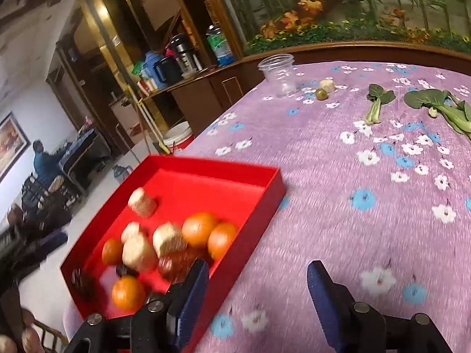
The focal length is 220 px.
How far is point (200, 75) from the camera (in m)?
1.282
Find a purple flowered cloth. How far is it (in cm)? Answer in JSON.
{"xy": [420, 221], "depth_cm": 15.3}
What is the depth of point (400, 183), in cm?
18.6
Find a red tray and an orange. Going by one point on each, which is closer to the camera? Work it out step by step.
Red tray: pixel (241, 194), depth ~ 24.4 cm
Orange: pixel (221, 237), depth ~ 17.5 cm
Compare the depths: 17.5 < 24.4
Closer to the camera: orange
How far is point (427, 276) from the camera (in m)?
0.123
